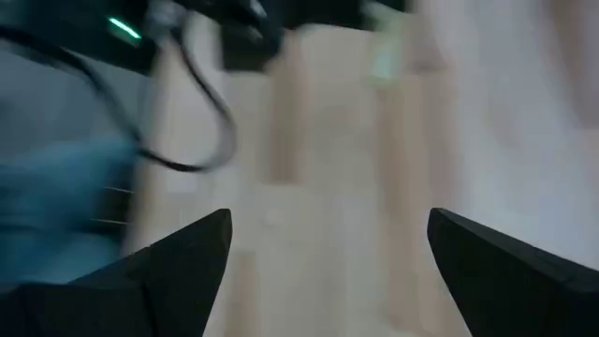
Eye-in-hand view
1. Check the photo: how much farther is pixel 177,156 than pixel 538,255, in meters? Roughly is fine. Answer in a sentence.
The depth gap between pixel 538,255 and the farther pixel 177,156 is 0.33 m.
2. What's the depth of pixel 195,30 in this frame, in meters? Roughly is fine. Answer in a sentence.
Pixel 195,30 sits 0.46 m from the camera.
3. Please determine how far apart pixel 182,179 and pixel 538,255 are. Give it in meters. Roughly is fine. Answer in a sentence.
Pixel 182,179 and pixel 538,255 sit about 0.38 m from each other.
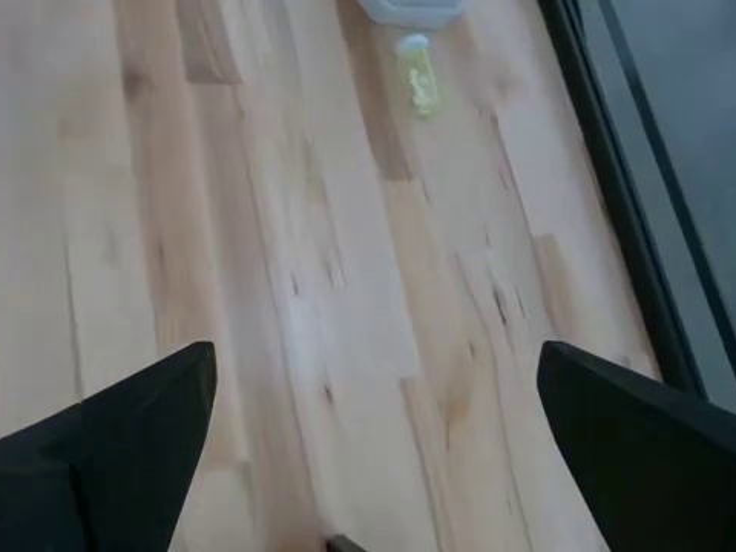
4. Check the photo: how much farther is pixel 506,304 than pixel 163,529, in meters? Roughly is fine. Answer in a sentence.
The depth gap between pixel 163,529 and the farther pixel 506,304 is 0.32 m.
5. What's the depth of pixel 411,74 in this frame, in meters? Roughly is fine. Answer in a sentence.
Pixel 411,74 sits 0.43 m from the camera.
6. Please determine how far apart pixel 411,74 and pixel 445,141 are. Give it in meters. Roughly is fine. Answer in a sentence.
Pixel 411,74 and pixel 445,141 sit about 0.07 m from each other.
